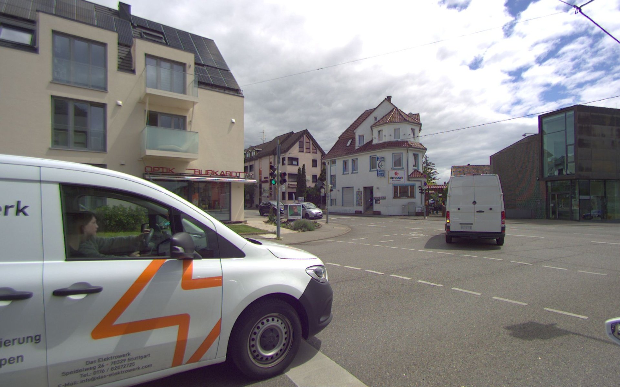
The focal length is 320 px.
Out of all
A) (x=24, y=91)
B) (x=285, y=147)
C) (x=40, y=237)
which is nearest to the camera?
(x=40, y=237)

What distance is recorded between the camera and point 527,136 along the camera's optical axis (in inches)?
1327

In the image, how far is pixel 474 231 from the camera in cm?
1101

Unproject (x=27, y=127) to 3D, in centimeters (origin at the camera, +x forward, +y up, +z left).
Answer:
(1320, 272, 1184)

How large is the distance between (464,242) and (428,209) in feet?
97.4

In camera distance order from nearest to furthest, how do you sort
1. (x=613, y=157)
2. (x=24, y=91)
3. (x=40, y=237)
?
(x=40, y=237), (x=24, y=91), (x=613, y=157)

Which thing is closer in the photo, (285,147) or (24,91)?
(24,91)

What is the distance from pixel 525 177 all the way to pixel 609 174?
20.7 ft

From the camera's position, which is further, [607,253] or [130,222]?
[607,253]

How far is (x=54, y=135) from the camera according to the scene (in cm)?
1409

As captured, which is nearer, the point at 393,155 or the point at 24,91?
the point at 24,91

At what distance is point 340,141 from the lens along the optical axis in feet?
142

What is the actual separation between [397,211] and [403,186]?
9.12 feet

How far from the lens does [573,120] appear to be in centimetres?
2760

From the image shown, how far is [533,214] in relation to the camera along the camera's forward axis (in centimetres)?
3186

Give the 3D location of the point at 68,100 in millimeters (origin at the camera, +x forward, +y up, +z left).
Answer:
(14234, 4092, 10934)

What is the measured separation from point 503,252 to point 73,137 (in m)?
17.9

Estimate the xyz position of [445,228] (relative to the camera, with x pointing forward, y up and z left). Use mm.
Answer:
(11441, -1118, -4805)

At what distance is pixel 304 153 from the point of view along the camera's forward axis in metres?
59.1

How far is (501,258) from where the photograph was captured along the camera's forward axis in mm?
8537

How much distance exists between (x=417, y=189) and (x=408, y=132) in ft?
21.0

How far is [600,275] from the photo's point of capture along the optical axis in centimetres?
670

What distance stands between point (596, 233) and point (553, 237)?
12.5 ft
